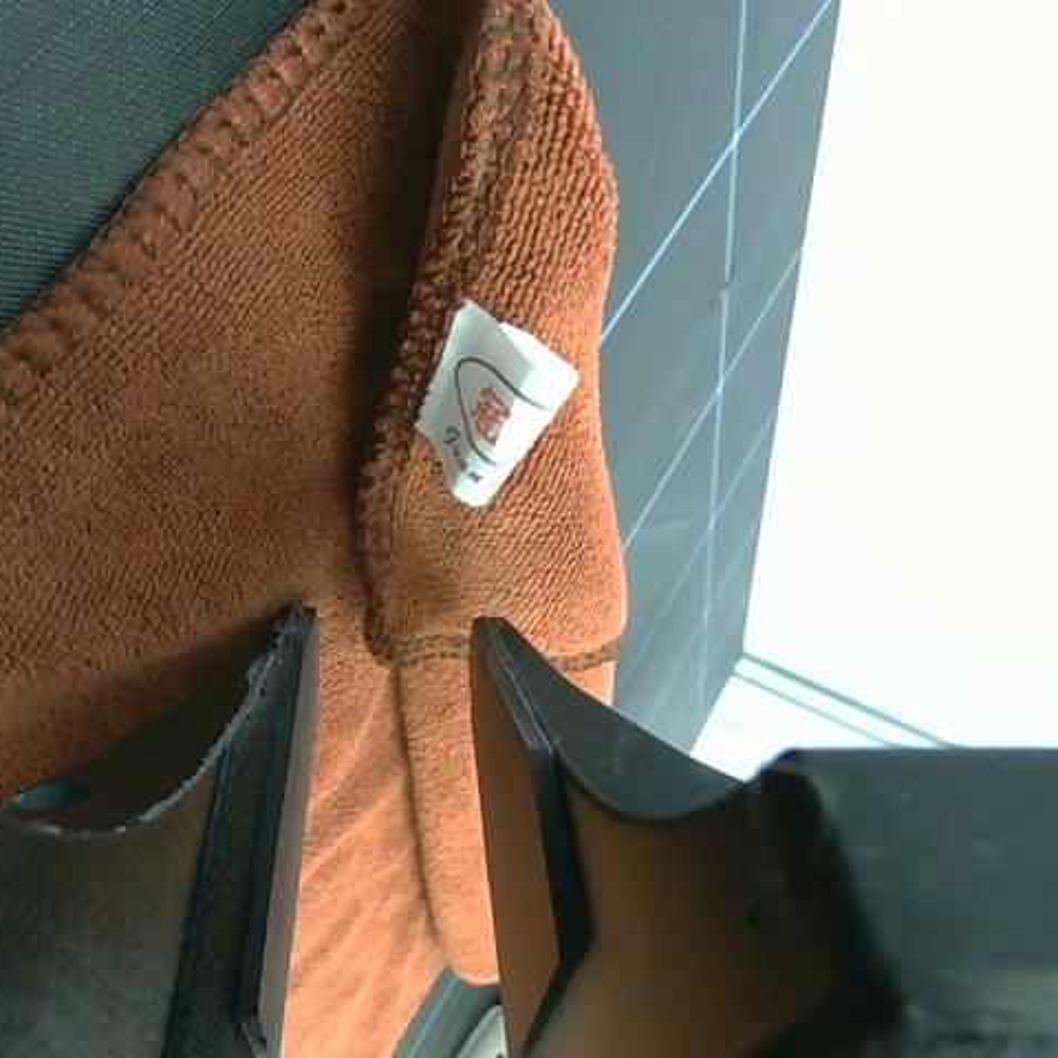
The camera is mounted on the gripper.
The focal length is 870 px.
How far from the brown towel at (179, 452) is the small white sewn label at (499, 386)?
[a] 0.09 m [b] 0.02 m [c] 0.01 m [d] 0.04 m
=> d
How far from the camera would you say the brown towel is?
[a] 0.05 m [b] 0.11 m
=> b
